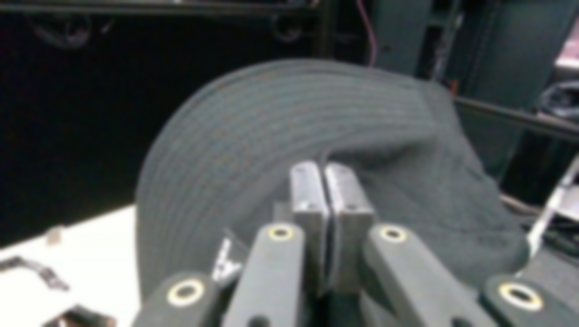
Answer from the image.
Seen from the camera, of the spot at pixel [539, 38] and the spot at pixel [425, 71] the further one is the spot at pixel [425, 71].
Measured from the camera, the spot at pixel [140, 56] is 1.05 m away.
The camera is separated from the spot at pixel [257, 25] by 1.28 m.
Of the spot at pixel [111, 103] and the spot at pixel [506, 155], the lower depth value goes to the spot at pixel [111, 103].
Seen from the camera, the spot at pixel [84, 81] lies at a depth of 0.97 m.
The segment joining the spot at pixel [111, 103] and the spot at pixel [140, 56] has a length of 0.20 m.
